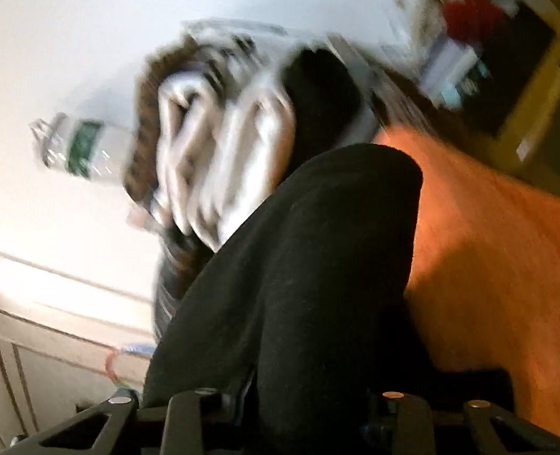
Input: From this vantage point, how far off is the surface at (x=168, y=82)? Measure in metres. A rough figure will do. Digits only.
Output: 0.43
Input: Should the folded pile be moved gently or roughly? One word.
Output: Gently
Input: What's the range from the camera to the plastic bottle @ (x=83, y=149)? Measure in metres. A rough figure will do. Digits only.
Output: 1.01
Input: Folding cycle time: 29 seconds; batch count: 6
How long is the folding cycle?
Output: 29 seconds
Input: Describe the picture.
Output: A gripper holds a piece of black cloth over an orange surface, with a pile of folded white and dark cloth and a clear container with a green label behind it.
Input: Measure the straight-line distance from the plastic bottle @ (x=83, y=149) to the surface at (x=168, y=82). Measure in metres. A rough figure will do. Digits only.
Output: 0.73
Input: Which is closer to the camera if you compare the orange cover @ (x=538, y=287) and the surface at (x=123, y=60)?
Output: orange cover @ (x=538, y=287)
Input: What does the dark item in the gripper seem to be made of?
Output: Soft fabric
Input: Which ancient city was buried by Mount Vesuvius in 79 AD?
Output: Pompeii was buried when Mount Vesuvius erupted in 79 AD.
